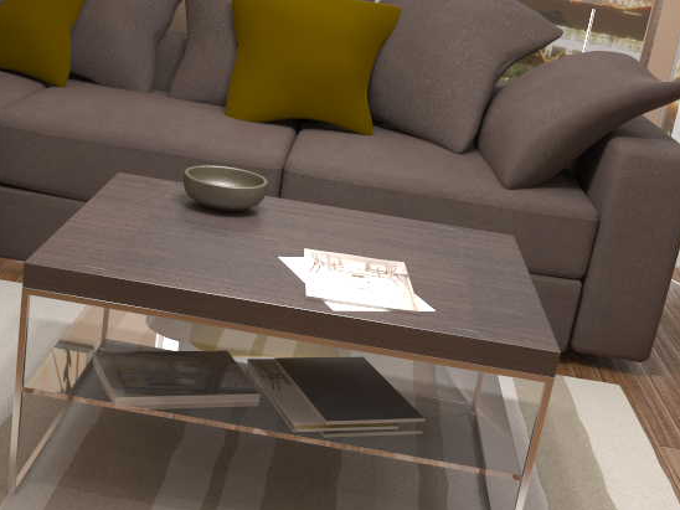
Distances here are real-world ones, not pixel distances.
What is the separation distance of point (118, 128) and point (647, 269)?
5.83 ft

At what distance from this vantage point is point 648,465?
311 cm

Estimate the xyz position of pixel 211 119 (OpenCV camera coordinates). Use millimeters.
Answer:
(-456, -480, 3883)

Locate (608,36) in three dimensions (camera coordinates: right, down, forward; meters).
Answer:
(1.15, -0.94, 4.89)

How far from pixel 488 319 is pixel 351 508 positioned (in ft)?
1.94

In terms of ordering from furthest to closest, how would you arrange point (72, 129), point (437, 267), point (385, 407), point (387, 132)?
point (387, 132) > point (72, 129) > point (437, 267) > point (385, 407)

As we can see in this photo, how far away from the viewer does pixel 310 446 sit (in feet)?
9.42

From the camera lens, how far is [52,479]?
2.49m

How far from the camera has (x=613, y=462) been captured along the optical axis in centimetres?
310

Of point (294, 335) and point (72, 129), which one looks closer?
point (294, 335)

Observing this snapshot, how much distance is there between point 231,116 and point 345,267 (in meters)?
1.63

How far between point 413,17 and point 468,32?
0.85 ft

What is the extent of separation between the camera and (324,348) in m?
2.84

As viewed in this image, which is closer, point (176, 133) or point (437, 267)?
point (437, 267)

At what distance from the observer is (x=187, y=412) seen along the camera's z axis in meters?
2.35

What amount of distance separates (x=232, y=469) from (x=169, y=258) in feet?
1.98

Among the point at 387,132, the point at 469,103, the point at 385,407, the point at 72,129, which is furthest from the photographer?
the point at 387,132

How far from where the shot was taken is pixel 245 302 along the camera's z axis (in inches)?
88.3

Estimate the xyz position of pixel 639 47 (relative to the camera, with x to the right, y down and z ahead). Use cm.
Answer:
(128, -89, 490)

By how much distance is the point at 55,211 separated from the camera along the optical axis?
12.0 ft

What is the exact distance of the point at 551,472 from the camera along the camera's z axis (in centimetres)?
298

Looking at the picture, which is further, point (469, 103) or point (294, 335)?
point (469, 103)

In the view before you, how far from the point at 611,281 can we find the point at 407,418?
142 cm
